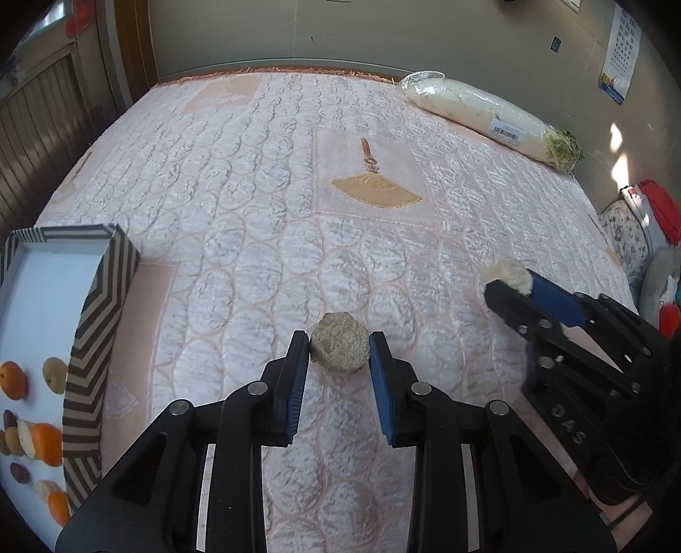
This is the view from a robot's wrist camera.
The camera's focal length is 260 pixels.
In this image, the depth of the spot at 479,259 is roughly 0.19 meters.
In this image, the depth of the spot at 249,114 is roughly 0.26 meters.
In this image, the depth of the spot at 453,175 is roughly 0.24 meters.
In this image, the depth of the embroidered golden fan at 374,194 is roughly 0.21 meters.
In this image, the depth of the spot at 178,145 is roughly 0.22 meters.
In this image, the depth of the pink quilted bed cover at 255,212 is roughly 0.18 meters.
